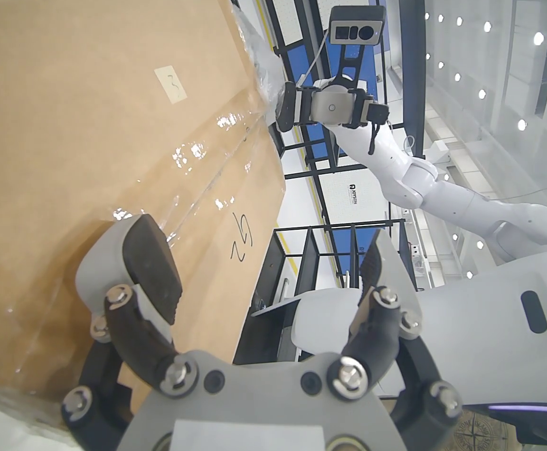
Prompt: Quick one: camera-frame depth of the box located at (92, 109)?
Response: About 9.1 cm.

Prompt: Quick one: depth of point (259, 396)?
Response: About 5.6 cm.

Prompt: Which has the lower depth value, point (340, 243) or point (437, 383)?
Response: Point (437, 383).

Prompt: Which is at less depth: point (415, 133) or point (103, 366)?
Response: Point (103, 366).

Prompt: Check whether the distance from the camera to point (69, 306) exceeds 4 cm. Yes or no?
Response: Yes.

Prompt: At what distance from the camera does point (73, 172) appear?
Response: About 8.3 cm.

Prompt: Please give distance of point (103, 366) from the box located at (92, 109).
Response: About 10.1 cm.

